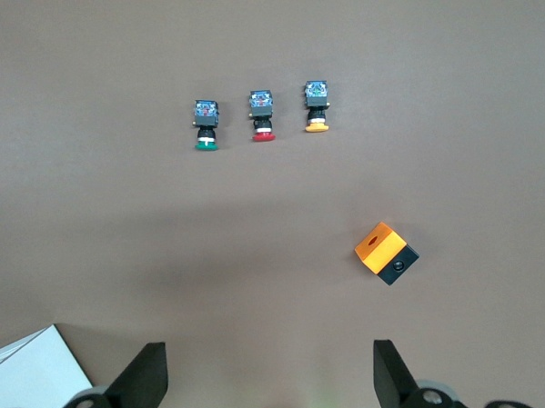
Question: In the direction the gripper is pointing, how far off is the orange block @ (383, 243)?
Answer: 16.0 inches.

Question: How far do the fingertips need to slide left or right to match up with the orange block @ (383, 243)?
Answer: Right by 6.3 inches.

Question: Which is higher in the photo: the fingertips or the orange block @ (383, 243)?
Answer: The orange block @ (383, 243).

